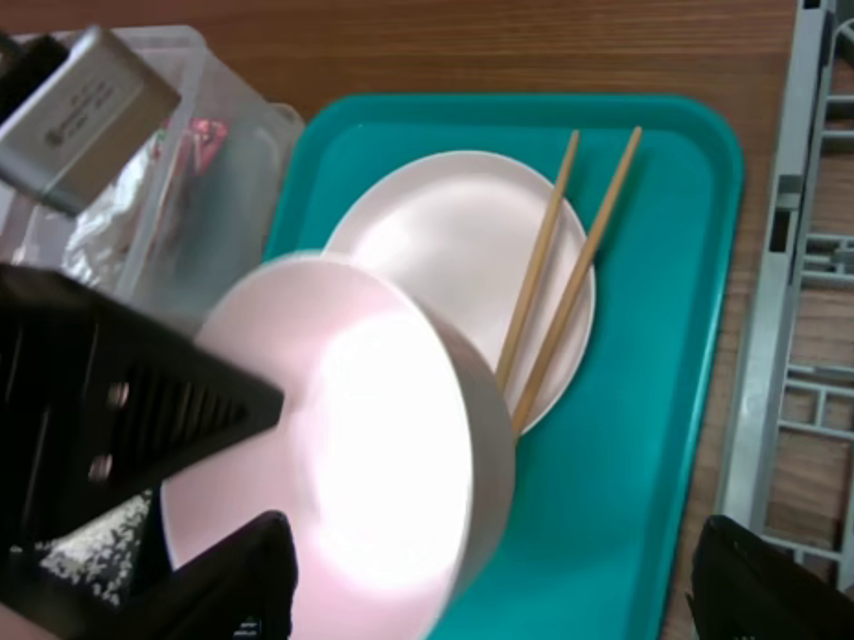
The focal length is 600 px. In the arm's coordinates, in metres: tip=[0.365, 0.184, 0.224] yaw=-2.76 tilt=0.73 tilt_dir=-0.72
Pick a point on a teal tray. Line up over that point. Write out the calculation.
Teal tray: at (564, 600)
Going straight down, the gripper lands at: (660, 485)
Offset right in the image ≈ -0.052 m
Offset up in the image ≈ -0.060 m
Image right, in the arm's axes = (cos(yaw), sin(yaw)) = (cos(-2.76), sin(-2.76)) = (-0.928, -0.372)
Image up, in the arm's axes = (-sin(yaw), cos(yaw)) = (0.372, -0.928)
Move = offset right × image right + offset up × image up = -0.052 × (-0.928, -0.372) + (-0.060) × (0.372, -0.928) = (0.026, 0.075) m
New position = tip + move = (0.365, 0.184) + (0.026, 0.075) = (0.391, 0.259) m
Distance to move = √(0.026² + 0.075²) = 0.079 m
Lined up before moving (within 0.02 m)? 0.079 ≥ 0.02, so no
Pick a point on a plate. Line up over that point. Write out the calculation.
Plate: at (442, 227)
Going straight down, the gripper lands at: (660, 485)
Offset right in the image ≈ -0.124 m
Offset up in the image ≈ 0.153 m
Image right, in the arm's axes = (cos(yaw), sin(yaw)) = (cos(-2.76), sin(-2.76)) = (-0.928, -0.372)
Image up, in the arm's axes = (-sin(yaw), cos(yaw)) = (0.372, -0.928)
Move = offset right × image right + offset up × image up = -0.124 × (-0.928, -0.372) + 0.153 × (0.372, -0.928) = (0.172, -0.096) m
New position = tip + move = (0.365, 0.184) + (0.172, -0.096) = (0.537, 0.088) m
Distance to move = √(0.172² + (-0.096)²) = 0.197 m
Lined up before moving (within 0.02 m)? 0.197 ≥ 0.02, so no
